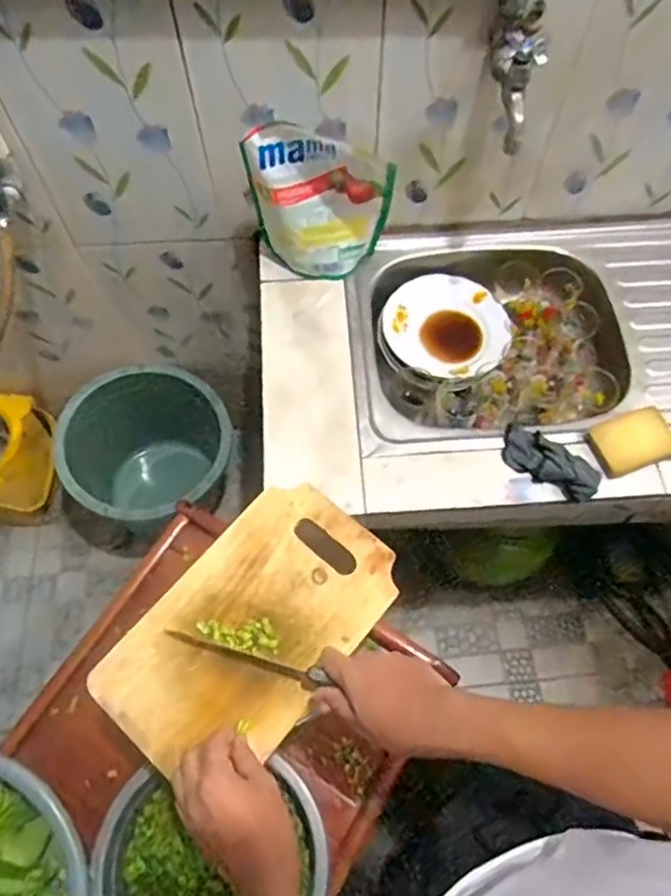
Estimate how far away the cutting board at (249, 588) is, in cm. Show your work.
Edges: (360, 523), (141, 753)
Real span: about 31.7 cm
Span in the image = sqrt((360 - 141)^2 + (753 - 523)^2) = 318 px
Focal length: about 610 px
Depth = focal length * real span / span in the image = 610 * 31.7 / 318 = 60.8 cm
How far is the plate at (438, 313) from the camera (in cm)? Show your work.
Edges: (379, 327), (511, 327)
Real span: about 21.5 cm
Span in the image = 511 - 379 = 132 px
Depth = focal length * real span / span in the image = 610 * 21.5 / 132 = 99.4 cm
